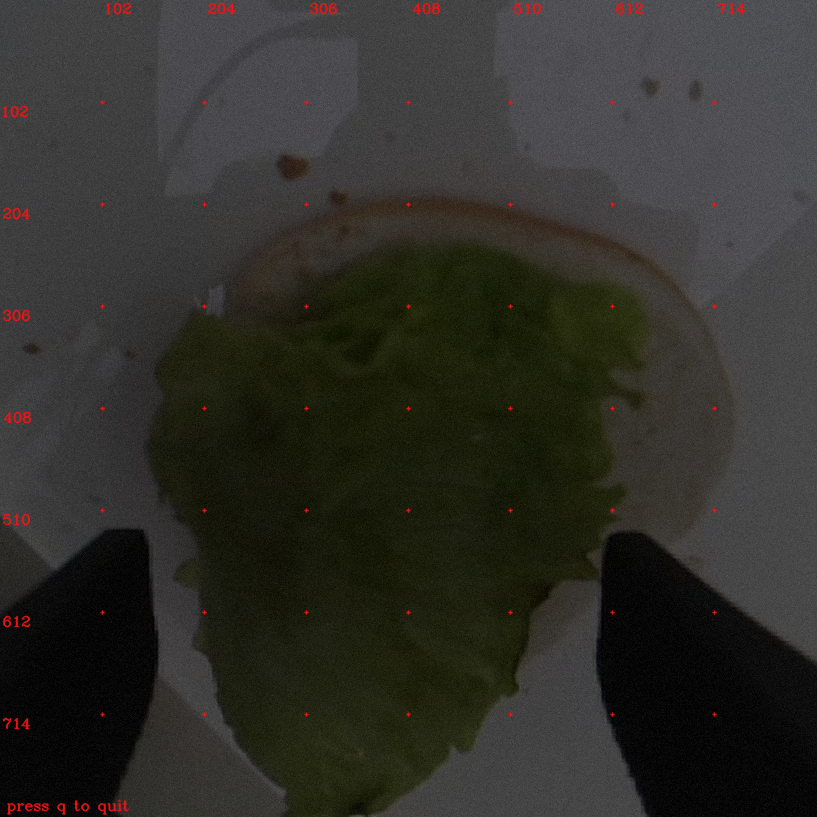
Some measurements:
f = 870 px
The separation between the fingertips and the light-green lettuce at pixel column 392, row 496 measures 0.6 inches.
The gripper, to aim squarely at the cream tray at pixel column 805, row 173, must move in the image up.
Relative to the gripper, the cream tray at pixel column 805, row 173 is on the right.
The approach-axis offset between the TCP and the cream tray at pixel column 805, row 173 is 1.5 inches.
